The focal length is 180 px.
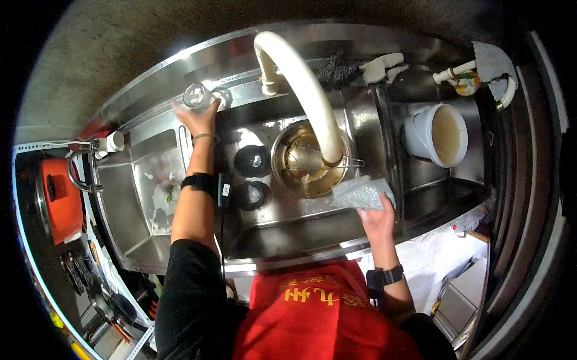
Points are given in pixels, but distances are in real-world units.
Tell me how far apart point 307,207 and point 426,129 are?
54.2 centimetres

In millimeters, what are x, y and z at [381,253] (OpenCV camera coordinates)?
(199, 180, 356)

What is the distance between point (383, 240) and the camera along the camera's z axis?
0.365 meters

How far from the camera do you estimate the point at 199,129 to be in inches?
13.78

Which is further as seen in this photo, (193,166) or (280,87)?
(280,87)

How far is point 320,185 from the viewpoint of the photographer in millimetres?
651

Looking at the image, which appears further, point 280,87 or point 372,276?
point 280,87

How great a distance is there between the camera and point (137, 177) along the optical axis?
69.5 centimetres

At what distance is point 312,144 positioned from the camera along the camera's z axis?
0.708m

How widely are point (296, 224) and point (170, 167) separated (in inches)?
24.19

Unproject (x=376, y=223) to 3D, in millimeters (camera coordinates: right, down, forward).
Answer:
(199, 118, 401)

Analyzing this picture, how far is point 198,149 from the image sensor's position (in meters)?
0.338

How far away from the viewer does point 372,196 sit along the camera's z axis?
0.416 meters

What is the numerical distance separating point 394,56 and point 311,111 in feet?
1.453

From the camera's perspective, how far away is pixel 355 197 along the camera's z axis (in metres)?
0.439

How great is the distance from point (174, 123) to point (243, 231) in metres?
0.466

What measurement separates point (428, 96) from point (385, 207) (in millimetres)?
541

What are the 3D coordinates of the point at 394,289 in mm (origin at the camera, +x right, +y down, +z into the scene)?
(225, 257, 305)

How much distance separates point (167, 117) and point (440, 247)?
8.118 ft

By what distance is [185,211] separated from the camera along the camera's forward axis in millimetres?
277
